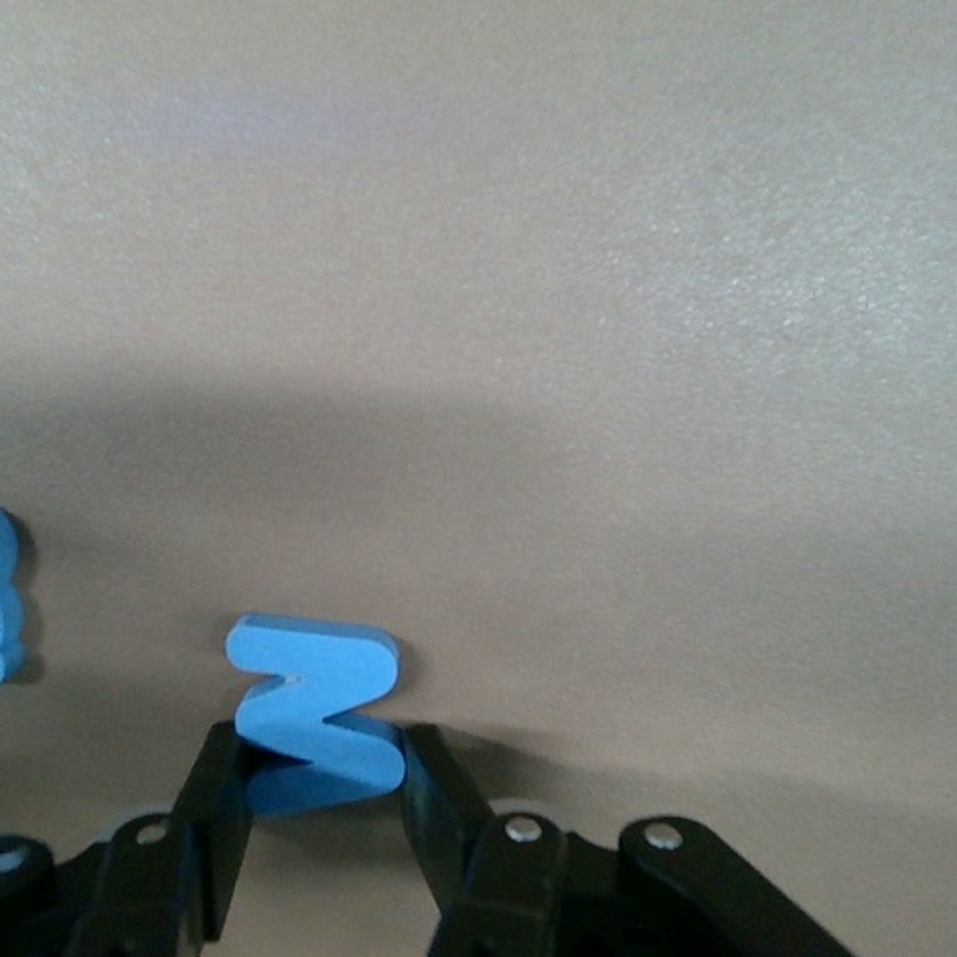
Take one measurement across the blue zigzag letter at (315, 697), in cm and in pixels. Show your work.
Actual size: about 3.5 cm
Opposite edges: (311, 622), (321, 806)
Size in pixels = sqrt((321 - 311)^2 + (806 - 622)^2) = 184 px
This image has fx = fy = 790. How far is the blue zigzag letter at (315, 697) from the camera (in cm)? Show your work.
Depth = focal length * actual size / size in pixels = 790 * 3.5 / 184 = 15.0 cm
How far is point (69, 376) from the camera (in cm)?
14.9
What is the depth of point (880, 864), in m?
0.15
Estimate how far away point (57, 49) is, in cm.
14.1
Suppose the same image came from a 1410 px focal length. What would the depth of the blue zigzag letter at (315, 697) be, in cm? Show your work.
Depth = focal length * actual size / size in pixels = 1410 * 3.5 / 184 = 26.8 cm
